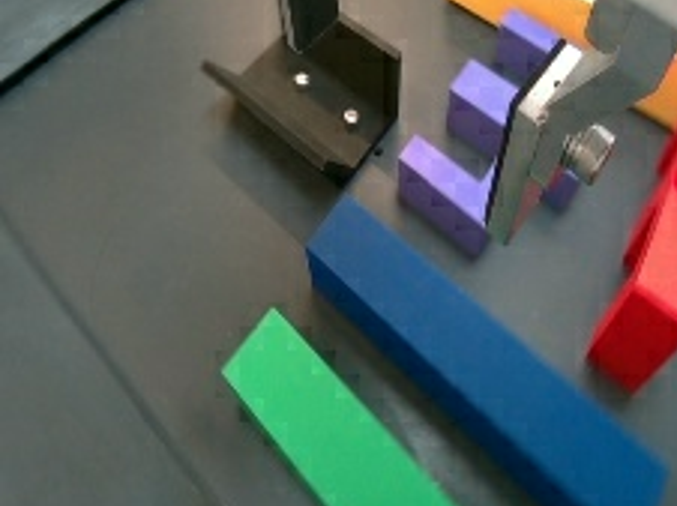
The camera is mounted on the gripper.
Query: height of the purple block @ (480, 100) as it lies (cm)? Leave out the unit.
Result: 3.0
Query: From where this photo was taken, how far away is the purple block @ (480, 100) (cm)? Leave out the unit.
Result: 33.5
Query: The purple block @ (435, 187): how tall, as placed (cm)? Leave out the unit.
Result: 3.0
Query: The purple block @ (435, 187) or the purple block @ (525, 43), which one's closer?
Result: purple block @ (435, 187)
